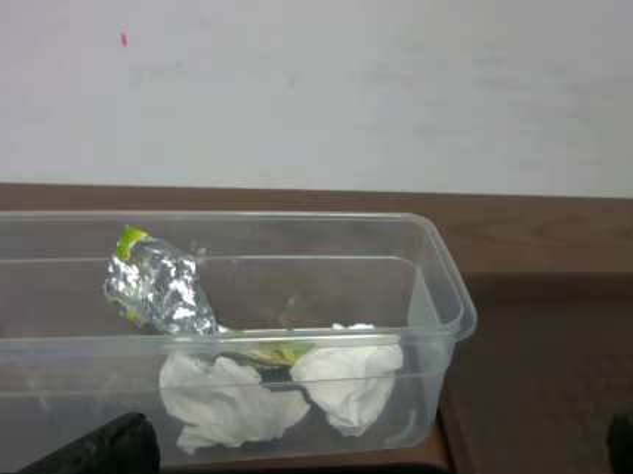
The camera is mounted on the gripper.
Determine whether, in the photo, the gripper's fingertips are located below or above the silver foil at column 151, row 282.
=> In the photo, the gripper's fingertips are below the silver foil at column 151, row 282.
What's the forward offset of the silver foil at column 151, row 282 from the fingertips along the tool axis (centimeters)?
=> 18.0 cm ahead.
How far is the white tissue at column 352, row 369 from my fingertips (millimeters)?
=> Around 149 mm, I'd say.
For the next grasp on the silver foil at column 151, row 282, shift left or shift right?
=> I'd say left.
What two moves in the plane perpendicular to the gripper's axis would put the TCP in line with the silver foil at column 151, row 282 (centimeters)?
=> The alignment correction needed for the silver foil at column 151, row 282 in the gripper frame is 13.6 cm to the left and 6.2 cm down.
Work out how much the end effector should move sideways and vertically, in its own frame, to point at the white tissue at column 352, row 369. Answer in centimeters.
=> You'd move 1.4 cm to the left and 8.1 cm down.
